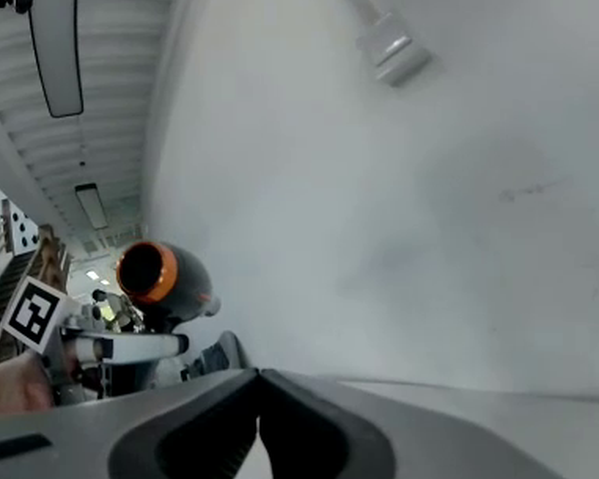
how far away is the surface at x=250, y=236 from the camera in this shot About 79 cm from the camera.
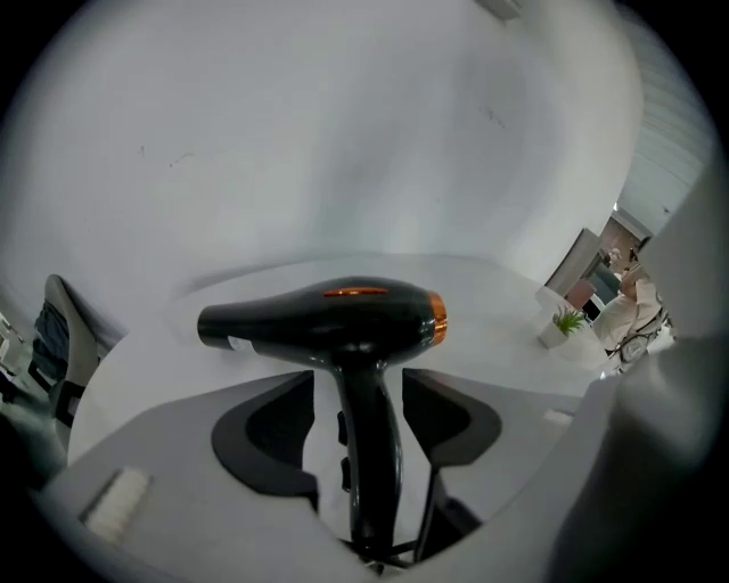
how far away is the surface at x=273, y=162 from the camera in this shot About 19 cm from the camera.
